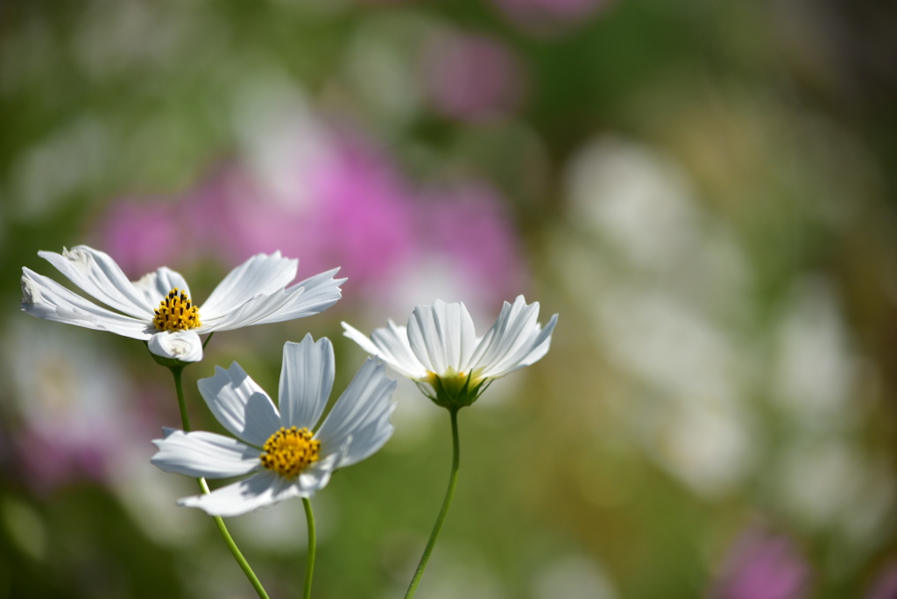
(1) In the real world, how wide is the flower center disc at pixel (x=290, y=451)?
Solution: 13 millimetres
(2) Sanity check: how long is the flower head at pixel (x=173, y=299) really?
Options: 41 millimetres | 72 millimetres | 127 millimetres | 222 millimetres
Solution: 72 millimetres
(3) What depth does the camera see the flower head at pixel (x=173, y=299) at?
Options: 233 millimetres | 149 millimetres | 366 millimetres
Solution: 233 millimetres
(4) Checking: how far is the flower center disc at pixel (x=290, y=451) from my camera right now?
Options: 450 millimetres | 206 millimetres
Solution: 206 millimetres
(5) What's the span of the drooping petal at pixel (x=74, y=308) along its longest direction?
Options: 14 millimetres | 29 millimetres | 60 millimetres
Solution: 29 millimetres
